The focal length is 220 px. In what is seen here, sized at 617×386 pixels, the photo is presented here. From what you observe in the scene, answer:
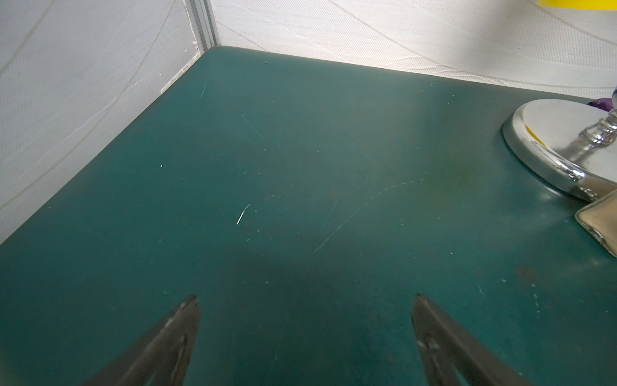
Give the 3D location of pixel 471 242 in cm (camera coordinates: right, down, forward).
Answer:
(13.4, 4.1, 17.4)

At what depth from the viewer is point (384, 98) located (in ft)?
0.96

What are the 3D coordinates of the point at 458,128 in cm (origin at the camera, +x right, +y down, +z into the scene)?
(18.3, -6.7, 25.9)

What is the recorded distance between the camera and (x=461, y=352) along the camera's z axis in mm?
67

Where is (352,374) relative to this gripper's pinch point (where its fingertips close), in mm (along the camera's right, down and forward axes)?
(27, 50, 29)

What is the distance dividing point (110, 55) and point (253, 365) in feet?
1.19

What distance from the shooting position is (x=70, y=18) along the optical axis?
227 millimetres

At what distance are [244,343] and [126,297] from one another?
3.39 inches

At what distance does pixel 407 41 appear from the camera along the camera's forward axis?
0.32 meters

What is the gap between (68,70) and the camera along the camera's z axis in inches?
9.11

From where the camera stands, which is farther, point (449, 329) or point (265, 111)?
point (265, 111)

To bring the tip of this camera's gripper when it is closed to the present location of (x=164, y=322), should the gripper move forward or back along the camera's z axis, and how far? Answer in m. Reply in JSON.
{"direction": "back", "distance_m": 0.019}

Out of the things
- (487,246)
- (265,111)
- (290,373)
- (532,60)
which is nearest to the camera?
(290,373)

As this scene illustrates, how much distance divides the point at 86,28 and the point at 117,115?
8.8 centimetres

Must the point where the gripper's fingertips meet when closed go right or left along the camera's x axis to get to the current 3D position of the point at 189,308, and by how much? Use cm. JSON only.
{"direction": "left", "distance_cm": 4.8}

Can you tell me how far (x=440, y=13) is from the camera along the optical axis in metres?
0.29

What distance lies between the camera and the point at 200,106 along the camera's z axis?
27.2cm

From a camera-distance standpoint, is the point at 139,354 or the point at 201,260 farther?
the point at 201,260

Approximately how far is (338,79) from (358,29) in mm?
77

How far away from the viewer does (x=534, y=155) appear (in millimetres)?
213

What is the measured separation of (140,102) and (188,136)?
140mm

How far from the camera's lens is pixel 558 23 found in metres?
0.28

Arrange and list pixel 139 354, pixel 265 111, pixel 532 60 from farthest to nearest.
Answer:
1. pixel 532 60
2. pixel 265 111
3. pixel 139 354

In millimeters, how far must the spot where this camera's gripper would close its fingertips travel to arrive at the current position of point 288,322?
53

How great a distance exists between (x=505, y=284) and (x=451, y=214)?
0.06 meters

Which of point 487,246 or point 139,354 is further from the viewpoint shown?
point 487,246

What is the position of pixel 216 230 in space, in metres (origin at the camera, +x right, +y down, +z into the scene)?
(-0.072, 0.032, 0.174)
